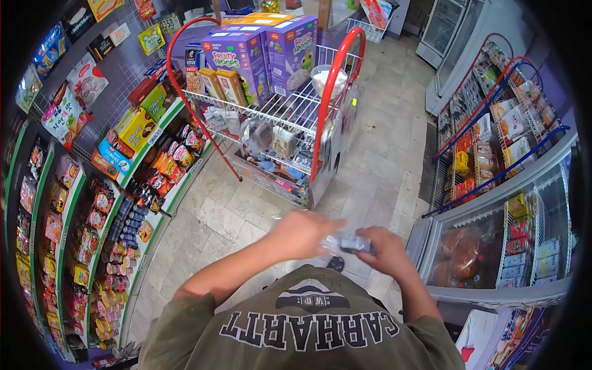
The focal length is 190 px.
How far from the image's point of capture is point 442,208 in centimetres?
127.8

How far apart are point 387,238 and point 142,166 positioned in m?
1.708

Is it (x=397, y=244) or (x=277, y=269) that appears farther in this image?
(x=277, y=269)

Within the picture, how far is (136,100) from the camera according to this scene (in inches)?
32.19

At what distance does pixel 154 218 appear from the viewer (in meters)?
1.249

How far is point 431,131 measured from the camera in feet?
5.556

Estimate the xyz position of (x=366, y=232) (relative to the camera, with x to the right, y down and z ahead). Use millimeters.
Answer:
(145, 87, 356)

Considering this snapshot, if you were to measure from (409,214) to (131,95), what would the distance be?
2346 millimetres

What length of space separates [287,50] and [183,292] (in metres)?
0.619

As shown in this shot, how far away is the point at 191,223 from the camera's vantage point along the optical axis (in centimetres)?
138.7

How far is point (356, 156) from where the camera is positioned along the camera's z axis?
5.219 feet

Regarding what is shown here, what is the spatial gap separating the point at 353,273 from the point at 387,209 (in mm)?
568

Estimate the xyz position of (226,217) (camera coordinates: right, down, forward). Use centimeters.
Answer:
(-52.1, 22.0, 139.6)

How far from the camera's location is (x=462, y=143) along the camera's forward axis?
41.17 inches

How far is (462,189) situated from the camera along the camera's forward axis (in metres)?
0.912

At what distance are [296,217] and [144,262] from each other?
5.316 feet

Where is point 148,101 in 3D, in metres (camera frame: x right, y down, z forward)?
(-0.967, -0.581, 0.882)

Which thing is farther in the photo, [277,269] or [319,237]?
[277,269]

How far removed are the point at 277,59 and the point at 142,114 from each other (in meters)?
0.976

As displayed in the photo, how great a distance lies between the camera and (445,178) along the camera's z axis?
1418mm
